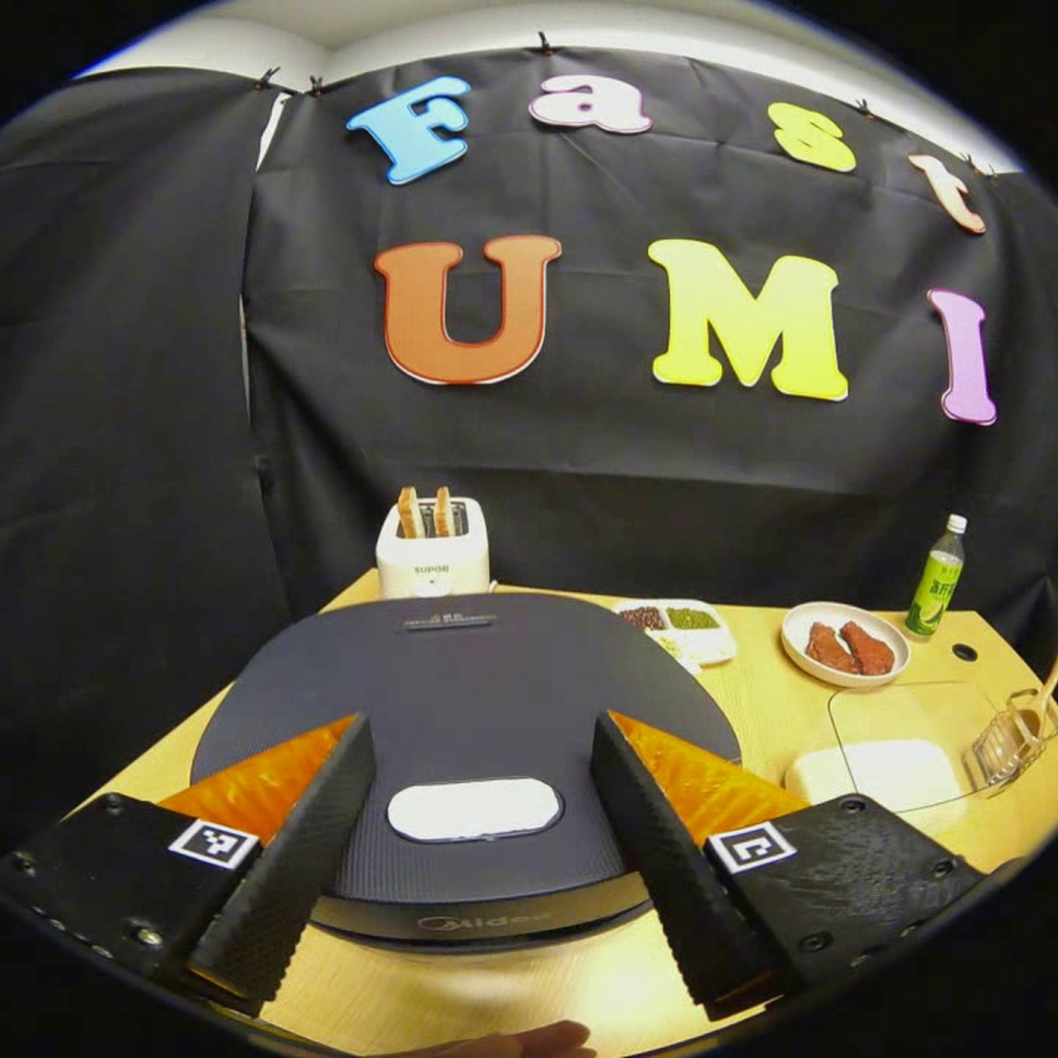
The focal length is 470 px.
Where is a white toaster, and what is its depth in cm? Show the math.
Location: (432, 551)
Opposite edges: (377, 551), (487, 543)
Size in pixels = sqrt((487 - 377)**2 + (551 - 543)**2) = 110 px
Real size ~ 11.5 cm
Distance = focal length * real size / size in pixels = 470 * 11.5 / 110 = 49.1 cm
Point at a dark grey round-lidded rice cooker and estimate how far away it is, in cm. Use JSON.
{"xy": [462, 706], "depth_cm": 17.8}
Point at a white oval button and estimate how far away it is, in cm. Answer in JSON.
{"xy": [473, 810], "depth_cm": 12.0}
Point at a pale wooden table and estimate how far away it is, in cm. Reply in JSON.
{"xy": [785, 720], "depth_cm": 38.3}
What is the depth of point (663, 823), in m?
0.082
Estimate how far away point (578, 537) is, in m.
0.781
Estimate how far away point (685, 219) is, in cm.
57.4
